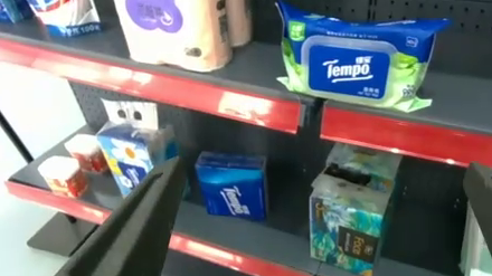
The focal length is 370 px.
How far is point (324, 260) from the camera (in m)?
0.76
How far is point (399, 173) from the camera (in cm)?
73.2
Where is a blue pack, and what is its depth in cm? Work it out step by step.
Location: (230, 173)
Endpoints: (201, 183), (265, 189)
Apparent size = √((265 − 201)² + (189 − 183)²) = 64 px
Physical size ≈ 14.4 cm
Depth = focal length × physical size / apparent size = 370 × 14.4 / 64 = 83.2 cm
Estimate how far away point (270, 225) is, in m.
0.85
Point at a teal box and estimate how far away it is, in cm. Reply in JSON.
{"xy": [136, 148], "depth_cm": 78.2}
